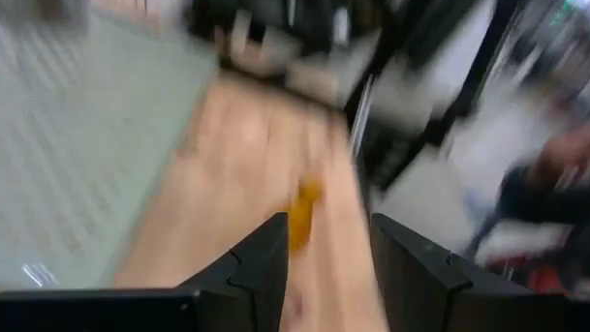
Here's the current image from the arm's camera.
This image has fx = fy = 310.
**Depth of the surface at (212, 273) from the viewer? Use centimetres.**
6.6 centimetres

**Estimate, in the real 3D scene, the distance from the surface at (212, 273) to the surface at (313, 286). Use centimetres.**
37.2 centimetres

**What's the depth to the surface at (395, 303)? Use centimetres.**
8.3 centimetres

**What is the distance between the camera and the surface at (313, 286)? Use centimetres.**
41.0 centimetres

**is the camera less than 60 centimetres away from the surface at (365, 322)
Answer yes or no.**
yes

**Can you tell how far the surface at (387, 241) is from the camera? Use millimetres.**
88 millimetres

